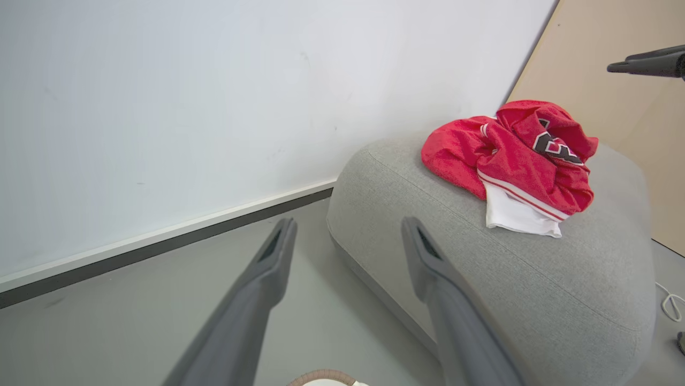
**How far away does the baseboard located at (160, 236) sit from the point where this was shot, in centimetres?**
Around 56.3 centimetres.

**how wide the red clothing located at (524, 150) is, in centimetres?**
I'd say 14.9 centimetres.

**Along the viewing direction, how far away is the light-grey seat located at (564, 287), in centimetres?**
I'd estimate 33.1 centimetres.

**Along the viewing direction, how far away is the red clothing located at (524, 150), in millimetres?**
Roughly 385 millimetres.

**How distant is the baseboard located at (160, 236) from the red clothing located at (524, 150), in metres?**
It's about 0.716 metres.

